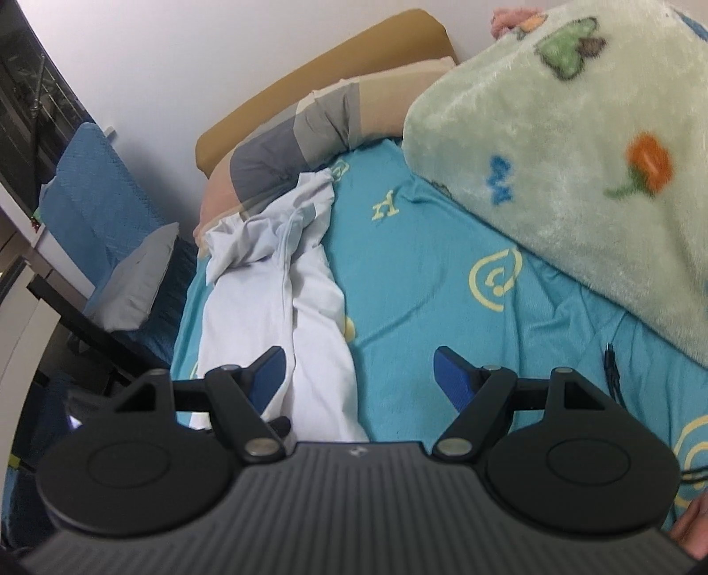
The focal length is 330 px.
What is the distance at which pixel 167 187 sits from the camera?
3.508 feet

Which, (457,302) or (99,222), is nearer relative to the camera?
(457,302)

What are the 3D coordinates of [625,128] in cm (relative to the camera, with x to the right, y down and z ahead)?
(19.0, -10.6, 16.0)

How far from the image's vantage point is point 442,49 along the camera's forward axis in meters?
0.746

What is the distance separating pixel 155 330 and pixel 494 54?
3.207 ft

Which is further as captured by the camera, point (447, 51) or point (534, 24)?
point (447, 51)

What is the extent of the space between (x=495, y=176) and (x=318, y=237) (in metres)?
0.240

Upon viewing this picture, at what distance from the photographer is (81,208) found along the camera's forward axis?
35.15 inches

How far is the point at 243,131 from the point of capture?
82.9 centimetres

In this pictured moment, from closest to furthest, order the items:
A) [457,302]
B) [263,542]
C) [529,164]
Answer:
[263,542], [529,164], [457,302]

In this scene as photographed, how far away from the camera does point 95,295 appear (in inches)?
43.86

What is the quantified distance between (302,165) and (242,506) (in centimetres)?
63.2

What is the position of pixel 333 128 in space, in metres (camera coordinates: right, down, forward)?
(-0.050, -0.284, 0.593)

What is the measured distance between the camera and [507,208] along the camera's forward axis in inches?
11.59

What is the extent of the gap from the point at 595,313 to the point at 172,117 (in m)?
1.221

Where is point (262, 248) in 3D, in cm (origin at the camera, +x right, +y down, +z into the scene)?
(-13.7, -3.8, 45.2)

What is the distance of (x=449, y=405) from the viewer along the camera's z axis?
0.779 feet

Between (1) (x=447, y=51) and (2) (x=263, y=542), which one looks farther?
(1) (x=447, y=51)

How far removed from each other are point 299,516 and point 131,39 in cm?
128.9

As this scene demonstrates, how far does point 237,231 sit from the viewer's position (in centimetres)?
44.2

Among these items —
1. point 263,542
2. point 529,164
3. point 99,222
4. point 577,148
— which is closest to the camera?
point 263,542

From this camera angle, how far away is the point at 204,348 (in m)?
0.391

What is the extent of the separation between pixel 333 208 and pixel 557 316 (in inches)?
14.45
